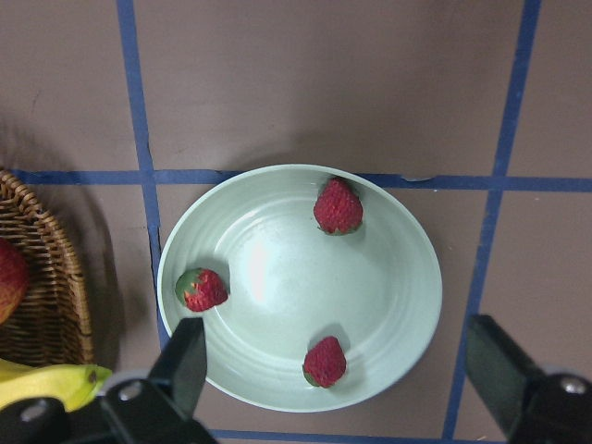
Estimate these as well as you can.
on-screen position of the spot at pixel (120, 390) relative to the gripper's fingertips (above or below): below
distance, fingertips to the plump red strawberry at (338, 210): 5 inches
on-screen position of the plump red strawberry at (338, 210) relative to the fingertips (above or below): above
